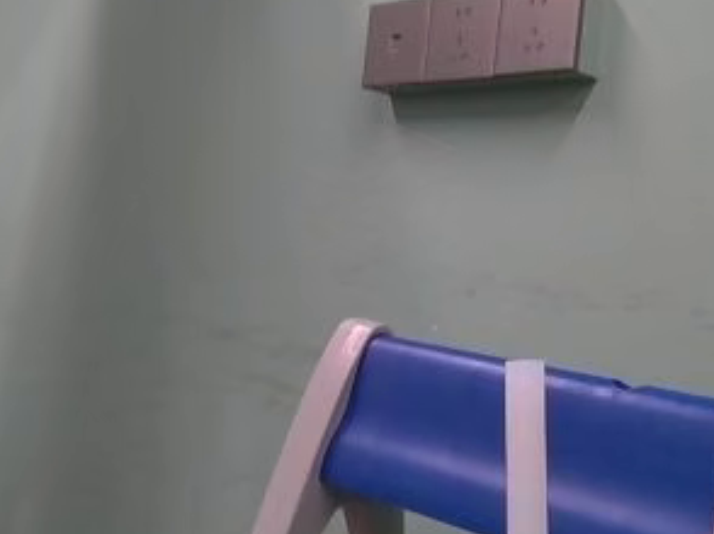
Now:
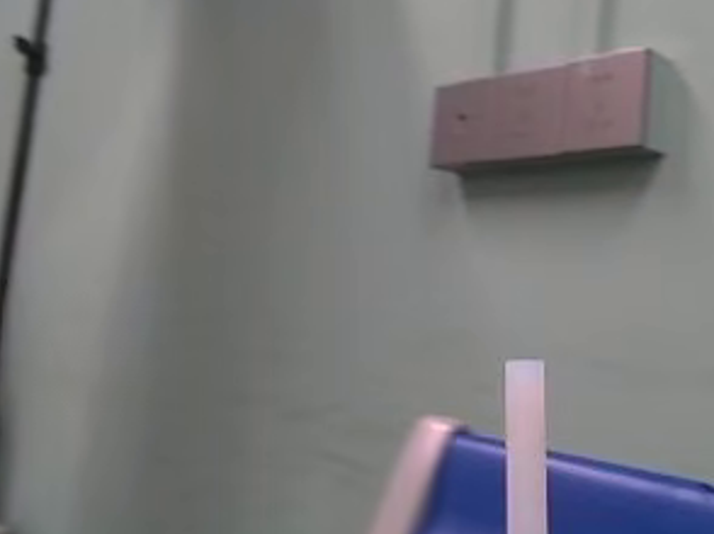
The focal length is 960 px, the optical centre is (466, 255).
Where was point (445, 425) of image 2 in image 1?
[365, 327]
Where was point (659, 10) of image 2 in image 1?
out of view
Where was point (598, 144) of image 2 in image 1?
[532, 66]
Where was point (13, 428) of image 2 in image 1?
out of view
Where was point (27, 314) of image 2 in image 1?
out of view
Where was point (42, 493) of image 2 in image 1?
out of view
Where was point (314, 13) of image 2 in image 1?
out of view
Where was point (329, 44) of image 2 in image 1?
out of view
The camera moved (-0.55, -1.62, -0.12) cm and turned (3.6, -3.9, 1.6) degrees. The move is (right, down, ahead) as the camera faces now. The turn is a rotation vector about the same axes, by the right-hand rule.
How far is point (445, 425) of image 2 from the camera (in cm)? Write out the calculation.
In image 1: (365, 327)
Lens distortion: small
Without the rotation = (365, 327) rotated by (-3.6, 3.9, -1.6) degrees = (433, 389)
Disparity in y = 389 − 425 = -36 px
Pixels from centre = 389 − 255 = 134 px
Depth = (focal length × move down − pixels from centre × move ahead) ÷ disparity = (960 × (-1.62) − 134 × (-0.12)) ÷ (-36) = (-1555.2 − (-16.08)) ÷ (-36) = -1539.12 ÷ (-36) = 42.8 cm
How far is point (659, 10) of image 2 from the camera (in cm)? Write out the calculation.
In image 1: out of view, so can't triangulate
Depth ≈ 84.7 cm
